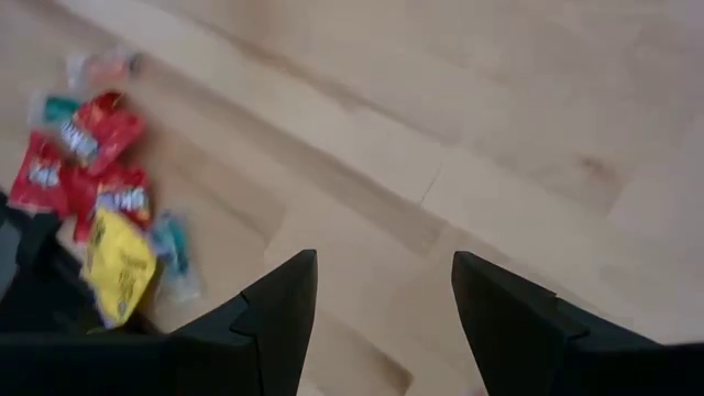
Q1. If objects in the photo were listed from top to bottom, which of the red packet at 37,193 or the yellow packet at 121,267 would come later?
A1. the yellow packet

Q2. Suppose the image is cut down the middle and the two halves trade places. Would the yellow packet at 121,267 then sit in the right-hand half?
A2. yes

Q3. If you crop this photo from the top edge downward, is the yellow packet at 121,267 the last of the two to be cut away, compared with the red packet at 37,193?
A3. yes

